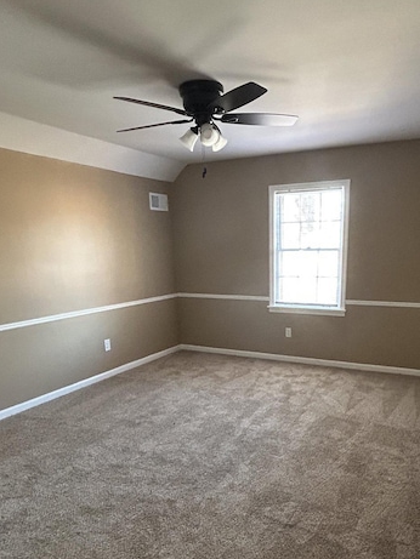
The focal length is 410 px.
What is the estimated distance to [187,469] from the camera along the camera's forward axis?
2630mm

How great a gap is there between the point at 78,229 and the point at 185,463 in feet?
9.20

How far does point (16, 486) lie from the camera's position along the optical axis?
8.41 feet

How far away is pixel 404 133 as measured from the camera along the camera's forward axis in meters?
4.06

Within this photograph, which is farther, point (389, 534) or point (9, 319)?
point (9, 319)

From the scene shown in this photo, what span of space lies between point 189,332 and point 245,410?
94.3 inches

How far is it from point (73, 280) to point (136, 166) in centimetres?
157

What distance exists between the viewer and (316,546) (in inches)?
71.7

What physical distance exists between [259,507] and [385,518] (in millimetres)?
706

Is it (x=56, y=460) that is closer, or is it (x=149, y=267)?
(x=56, y=460)

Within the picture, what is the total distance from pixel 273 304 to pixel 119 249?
6.47ft

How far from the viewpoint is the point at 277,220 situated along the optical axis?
514cm

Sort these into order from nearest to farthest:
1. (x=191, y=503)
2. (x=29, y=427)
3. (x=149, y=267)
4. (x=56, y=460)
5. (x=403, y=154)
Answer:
(x=191, y=503)
(x=56, y=460)
(x=29, y=427)
(x=403, y=154)
(x=149, y=267)

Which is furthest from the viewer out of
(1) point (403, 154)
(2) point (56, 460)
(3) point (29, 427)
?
(1) point (403, 154)

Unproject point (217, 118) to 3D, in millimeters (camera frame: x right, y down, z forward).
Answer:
(71, -992, 2869)

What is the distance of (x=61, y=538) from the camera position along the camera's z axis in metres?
2.03

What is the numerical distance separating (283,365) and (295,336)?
1.31ft

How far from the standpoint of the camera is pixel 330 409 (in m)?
3.49

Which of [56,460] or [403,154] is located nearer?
[56,460]

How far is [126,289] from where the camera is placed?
5.14 m

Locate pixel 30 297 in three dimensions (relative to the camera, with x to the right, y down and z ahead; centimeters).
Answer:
(-167, 23, 408)

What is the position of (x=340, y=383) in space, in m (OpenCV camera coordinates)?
(1.41, 1.14, 4.15)

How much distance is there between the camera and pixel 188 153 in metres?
5.10
